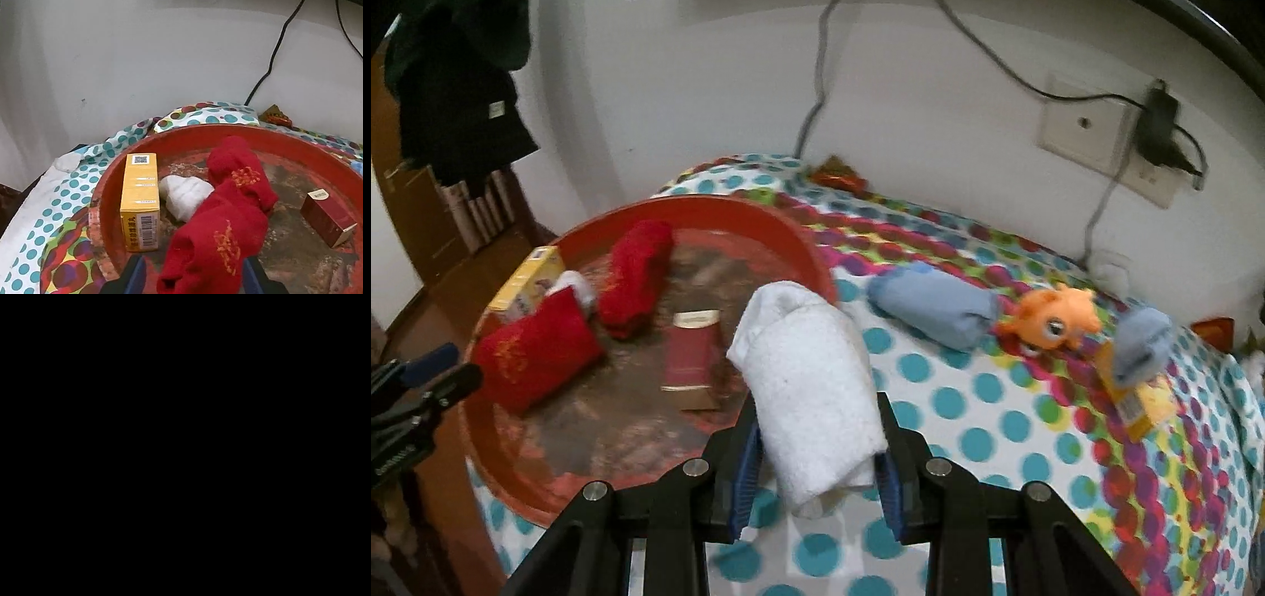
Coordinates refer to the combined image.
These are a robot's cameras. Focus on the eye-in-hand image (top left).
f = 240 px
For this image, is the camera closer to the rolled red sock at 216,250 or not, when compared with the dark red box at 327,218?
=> yes
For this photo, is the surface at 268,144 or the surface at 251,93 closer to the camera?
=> the surface at 268,144
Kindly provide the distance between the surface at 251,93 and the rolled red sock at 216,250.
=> about 0.42 metres
